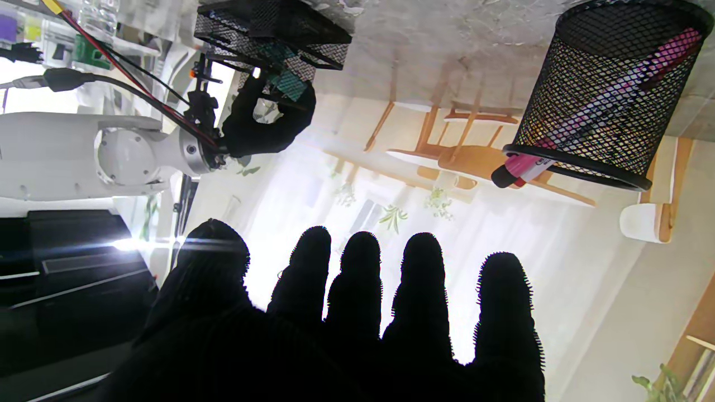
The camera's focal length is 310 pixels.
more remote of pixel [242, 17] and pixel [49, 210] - Pixel [49, 210].
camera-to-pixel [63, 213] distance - 317 centimetres.
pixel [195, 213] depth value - 129 centimetres.
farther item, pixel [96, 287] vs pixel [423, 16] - Pixel [96, 287].
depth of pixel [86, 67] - 63 centimetres.
